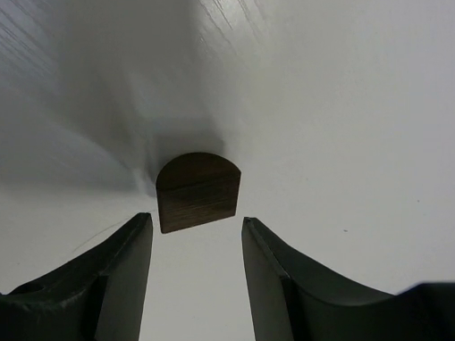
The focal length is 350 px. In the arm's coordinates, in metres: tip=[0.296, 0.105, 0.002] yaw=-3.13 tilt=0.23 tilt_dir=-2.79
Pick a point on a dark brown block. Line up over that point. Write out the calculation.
Dark brown block: at (197, 184)
Spot straight below the gripper: (193, 218)
Offset right in the picture ≈ 0.002 m
Offset up in the picture ≈ 0.020 m
Picture right, in the arm's axes = (cos(yaw), sin(yaw)) = (cos(-3.13), sin(-3.13)) = (-1.000, -0.012)
Picture up, in the arm's axes = (-sin(yaw), cos(yaw)) = (0.012, -1.000)
Move = offset right * picture right + offset up * picture up = 0.002 * (-1.000, -0.012) + 0.020 * (0.012, -1.000) = (-0.002, -0.020) m
Goal = tip + move = (0.296, 0.105) + (-0.002, -0.020) = (0.294, 0.085) m
Length of the move = sqrt((-0.002)^2 + (-0.020)^2) = 0.02010 m
Lined up already (within 0.02 m)? 0.02010 >= 0.02, so no
